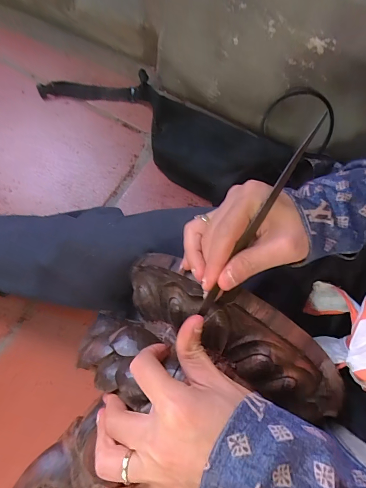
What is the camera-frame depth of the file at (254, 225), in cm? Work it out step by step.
Opposite edges: (326, 110), (201, 314)
Physical span across the view: about 17.7 cm
Apparent span = sqrt((326 - 201)^2 + (314 - 110)^2) = 239 px
Focal length: about 330 px
Depth = focal length * physical span / apparent span = 330 * 17.7 / 239 = 24.4 cm
